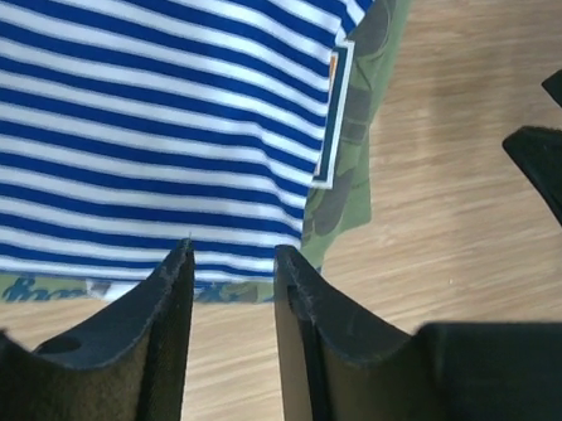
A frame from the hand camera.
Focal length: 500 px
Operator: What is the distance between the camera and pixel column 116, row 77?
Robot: Around 6.6 in
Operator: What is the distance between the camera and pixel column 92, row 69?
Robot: Around 6.5 in
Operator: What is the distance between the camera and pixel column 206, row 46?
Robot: Around 6.8 in
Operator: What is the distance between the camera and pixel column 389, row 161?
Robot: Around 10.8 in
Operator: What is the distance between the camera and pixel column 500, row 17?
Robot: Around 10.4 in
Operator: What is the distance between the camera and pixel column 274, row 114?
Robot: Around 7.3 in
